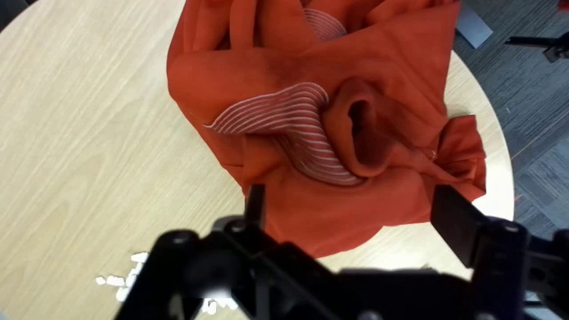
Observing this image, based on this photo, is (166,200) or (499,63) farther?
(499,63)

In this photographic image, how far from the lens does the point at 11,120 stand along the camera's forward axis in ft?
1.453

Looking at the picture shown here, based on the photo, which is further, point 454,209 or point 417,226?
point 417,226

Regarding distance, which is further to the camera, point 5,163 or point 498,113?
point 498,113

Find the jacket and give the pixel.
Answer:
[302,67]

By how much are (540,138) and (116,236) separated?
155.5 cm

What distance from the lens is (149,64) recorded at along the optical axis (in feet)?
1.375

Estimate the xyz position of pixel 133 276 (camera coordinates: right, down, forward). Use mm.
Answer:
(-257, 194, 548)

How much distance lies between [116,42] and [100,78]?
2.07 inches

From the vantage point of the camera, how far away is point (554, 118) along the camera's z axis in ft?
4.265

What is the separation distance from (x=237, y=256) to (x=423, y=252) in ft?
1.719

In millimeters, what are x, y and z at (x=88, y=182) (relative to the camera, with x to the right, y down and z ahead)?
(-290, 31, 478)

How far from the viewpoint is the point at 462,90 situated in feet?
1.477

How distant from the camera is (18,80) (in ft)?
1.388

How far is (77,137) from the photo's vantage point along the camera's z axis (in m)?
0.452

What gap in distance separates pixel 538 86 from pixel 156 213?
4.706 feet

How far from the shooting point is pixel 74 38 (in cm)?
40.5

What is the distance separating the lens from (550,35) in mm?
1180
